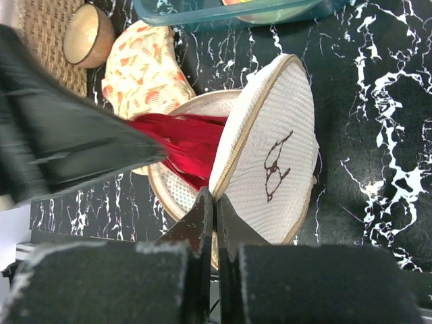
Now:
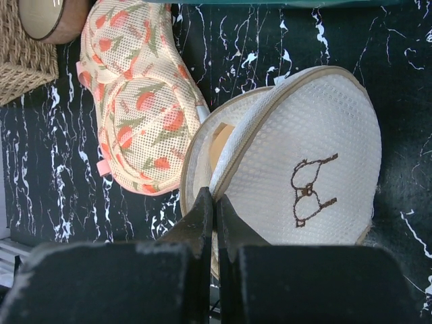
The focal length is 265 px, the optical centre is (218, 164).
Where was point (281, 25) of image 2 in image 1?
[250, 39]
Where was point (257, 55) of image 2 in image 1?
[234, 61]
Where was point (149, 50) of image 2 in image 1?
[156, 63]
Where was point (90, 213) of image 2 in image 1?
[103, 203]
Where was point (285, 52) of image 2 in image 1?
[253, 56]
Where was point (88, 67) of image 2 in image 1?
[111, 81]
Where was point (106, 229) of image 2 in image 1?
[116, 214]
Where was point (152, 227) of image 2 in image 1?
[154, 206]
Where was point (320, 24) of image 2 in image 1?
[276, 35]
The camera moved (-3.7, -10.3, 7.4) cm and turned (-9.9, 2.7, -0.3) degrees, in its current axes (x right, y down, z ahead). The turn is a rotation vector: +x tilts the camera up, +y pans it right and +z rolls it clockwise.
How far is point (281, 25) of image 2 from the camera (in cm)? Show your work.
Match in image 1: (250, 39)
Lens distortion: small
Without the rotation = (250, 39) rotated by (9.9, -2.7, 0.3) degrees = (241, -22)
Disparity in y = -22 - 25 = -47 px
Pixels from centre = -22 - 164 = -186 px
Depth = (focal length · move down - pixels from centre · move ahead) / disparity = (265 · (-10.3) - (-186) · 7.4) / (-47) = (-2729.5 - (-1376.4)) / (-47) = -1353.1 / (-47) = 28.8 cm
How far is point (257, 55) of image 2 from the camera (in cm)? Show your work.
Match in image 1: (234, 61)
Lens distortion: small
Without the rotation = (234, 61) rotated by (9.9, -2.7, 0.3) degrees = (223, 4)
Disparity in y = 4 - 55 = -51 px
Pixels from centre = 4 - 164 = -160 px
Depth = (focal length · move down - pixels from centre · move ahead) / disparity = (265 · (-10.3) - (-160) · 7.4) / (-51) = (-2729.5 - (-1184)) / (-51) = -1545.5 / (-51) = 30.3 cm
